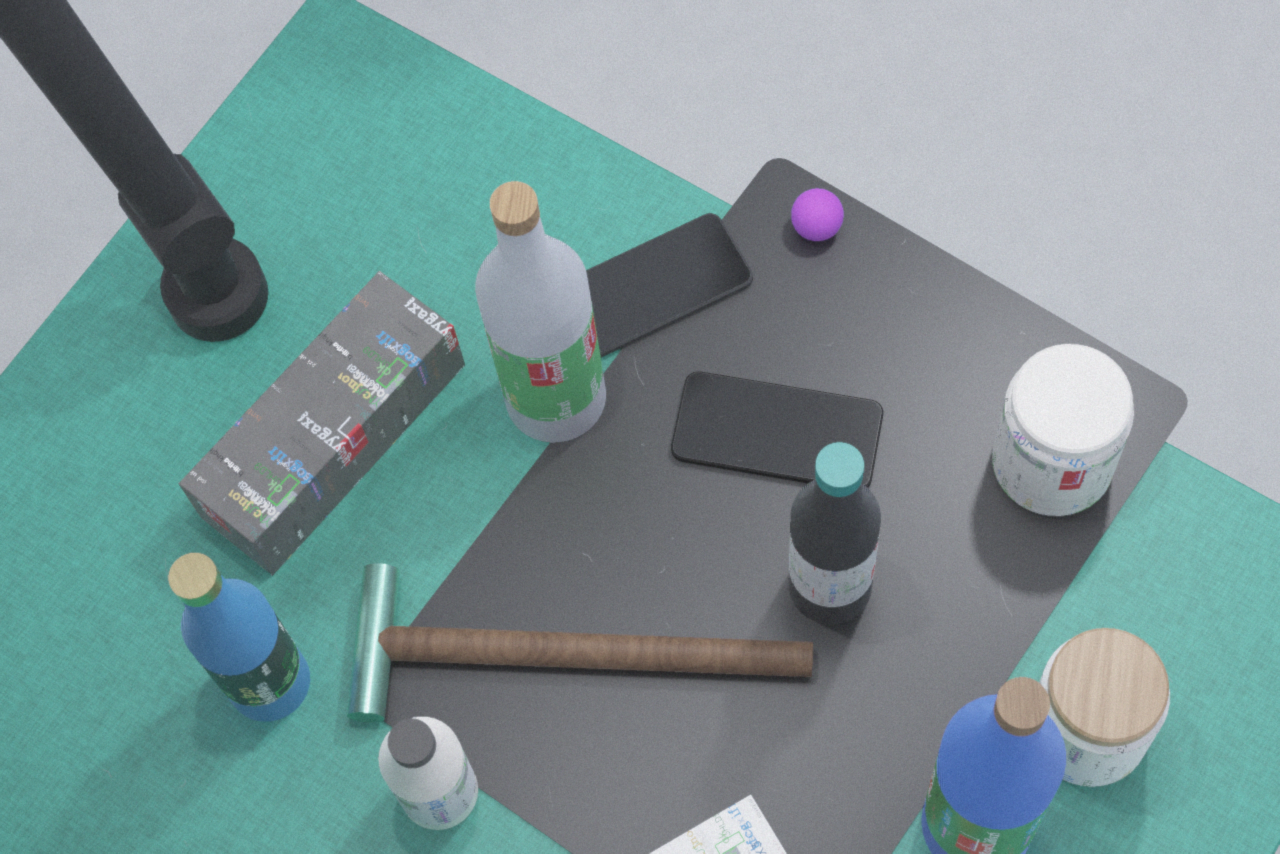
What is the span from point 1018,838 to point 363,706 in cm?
46.2

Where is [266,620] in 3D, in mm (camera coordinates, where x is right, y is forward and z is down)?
(-246, 1465, 127)

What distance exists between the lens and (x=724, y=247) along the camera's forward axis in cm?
170.4

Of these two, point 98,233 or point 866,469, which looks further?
point 98,233

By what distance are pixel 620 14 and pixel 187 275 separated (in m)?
1.154

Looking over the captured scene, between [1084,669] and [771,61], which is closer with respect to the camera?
[1084,669]

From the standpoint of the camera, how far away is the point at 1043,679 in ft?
4.833

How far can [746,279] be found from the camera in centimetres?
169.2

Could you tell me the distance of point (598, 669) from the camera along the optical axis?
1587 mm

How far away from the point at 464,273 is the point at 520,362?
210mm

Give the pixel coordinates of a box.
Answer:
(324, 422)

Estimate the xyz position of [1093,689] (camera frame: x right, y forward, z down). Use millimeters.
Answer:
(295, 1449, 171)

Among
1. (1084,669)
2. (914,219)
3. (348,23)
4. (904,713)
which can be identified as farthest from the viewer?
(914,219)

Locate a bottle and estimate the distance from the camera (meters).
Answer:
[239,640], 1.447 meters

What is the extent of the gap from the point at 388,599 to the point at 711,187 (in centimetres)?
109.9

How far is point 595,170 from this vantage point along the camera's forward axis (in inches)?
68.81

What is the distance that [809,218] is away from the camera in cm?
167.9

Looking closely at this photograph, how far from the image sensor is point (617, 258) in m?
1.705

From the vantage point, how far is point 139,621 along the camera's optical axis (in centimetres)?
162.1
